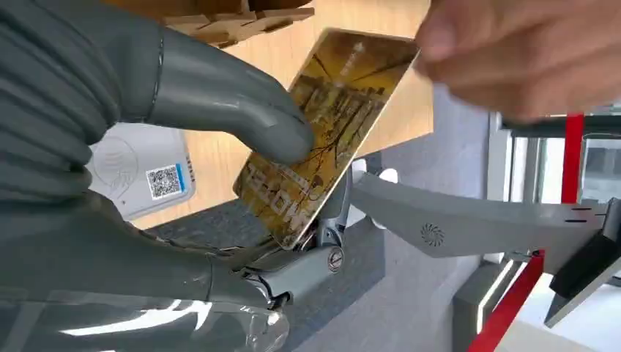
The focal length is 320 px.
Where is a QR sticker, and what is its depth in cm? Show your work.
Pixel: (162, 177)
Edge pixels: (161, 168), (168, 195)
Span in the image = sqrt((168 - 161)^2 + (195 - 168)^2) = 28 px
True span ≈ 2.1 cm
Depth = focal length * true span / span in the image = 320 * 2.1 / 28 = 24.0 cm
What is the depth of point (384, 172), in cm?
178.8
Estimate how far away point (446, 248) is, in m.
1.154
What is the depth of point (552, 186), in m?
3.403
